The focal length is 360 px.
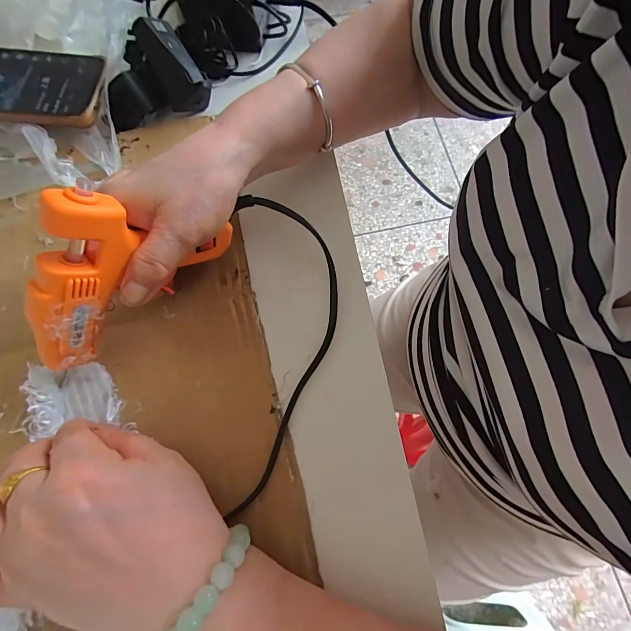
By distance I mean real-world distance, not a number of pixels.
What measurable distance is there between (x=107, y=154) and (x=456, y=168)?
1.260 m

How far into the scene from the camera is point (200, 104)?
1.114 feet

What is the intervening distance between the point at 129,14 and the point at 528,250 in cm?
42.7

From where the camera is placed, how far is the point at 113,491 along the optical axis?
0.166 meters

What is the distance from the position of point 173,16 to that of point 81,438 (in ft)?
1.326

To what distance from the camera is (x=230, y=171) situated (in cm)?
22.2

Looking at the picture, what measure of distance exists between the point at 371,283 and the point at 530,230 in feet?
3.071

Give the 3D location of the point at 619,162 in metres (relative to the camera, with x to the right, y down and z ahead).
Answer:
(0.138, -0.070, 0.160)

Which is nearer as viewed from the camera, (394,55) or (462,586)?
(394,55)

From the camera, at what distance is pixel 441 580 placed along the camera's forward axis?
37.9cm

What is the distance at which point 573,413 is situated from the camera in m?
0.173

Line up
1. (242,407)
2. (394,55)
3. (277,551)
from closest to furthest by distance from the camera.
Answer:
(277,551)
(242,407)
(394,55)

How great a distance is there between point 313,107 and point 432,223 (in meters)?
1.035

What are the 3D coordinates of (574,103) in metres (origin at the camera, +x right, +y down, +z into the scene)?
(0.127, -0.104, 0.173)

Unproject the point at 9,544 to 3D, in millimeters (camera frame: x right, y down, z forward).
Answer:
(-133, 100, 162)

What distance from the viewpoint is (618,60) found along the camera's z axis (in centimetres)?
15.7

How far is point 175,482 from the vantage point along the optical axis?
18.1cm

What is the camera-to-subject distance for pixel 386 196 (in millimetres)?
1261

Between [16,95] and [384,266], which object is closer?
[16,95]

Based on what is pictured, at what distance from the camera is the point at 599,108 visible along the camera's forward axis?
166 millimetres

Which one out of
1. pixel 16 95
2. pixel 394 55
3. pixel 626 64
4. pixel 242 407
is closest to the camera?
pixel 626 64

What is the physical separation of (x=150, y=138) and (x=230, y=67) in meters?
0.114
